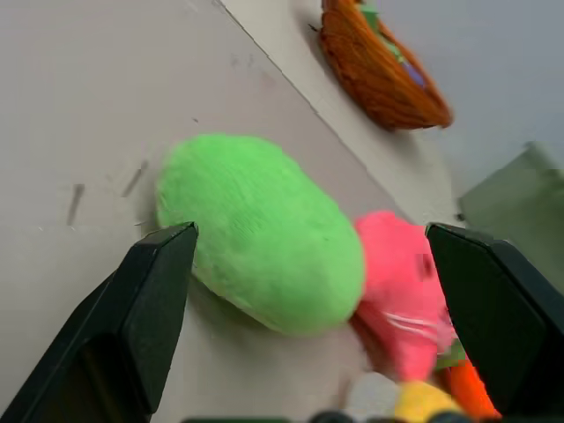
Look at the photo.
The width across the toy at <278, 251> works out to 2.6 inches.
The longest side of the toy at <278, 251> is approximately 4.0 inches.
